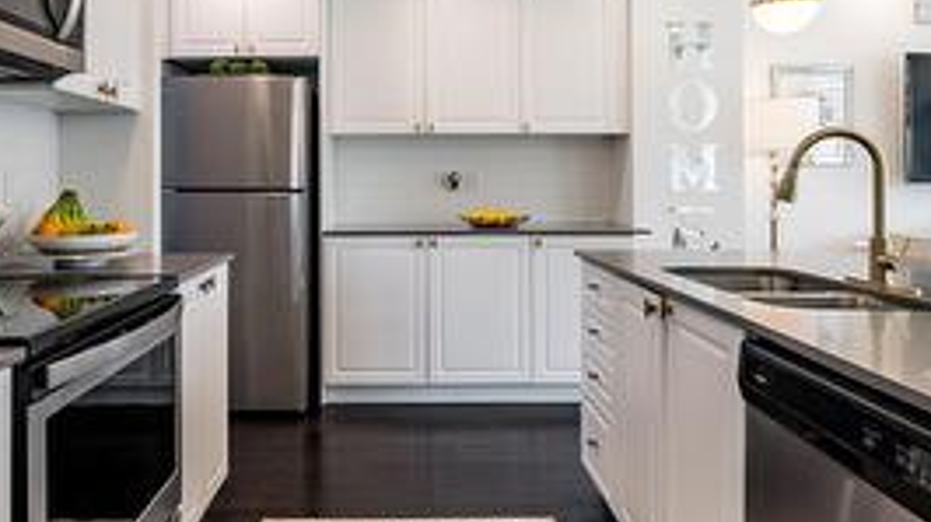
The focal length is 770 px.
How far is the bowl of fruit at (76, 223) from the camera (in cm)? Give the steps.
Endpoints: (52, 201), (129, 251)
Real size ≈ 29.2 cm
Size in pixels = √((129 − 52)² + (251 − 201)²) = 92 px
Depth = focal length × real size ÷ size in pixels = 770 × 29.2 ÷ 92 = 244.4 cm
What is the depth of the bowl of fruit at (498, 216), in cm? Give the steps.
Endpoints: (460, 216), (528, 216)
Real size ≈ 37.1 cm
Size in pixels = 528 − 460 = 68 px
Depth = focal length × real size ÷ size in pixels = 770 × 37.1 ÷ 68 = 420.1 cm
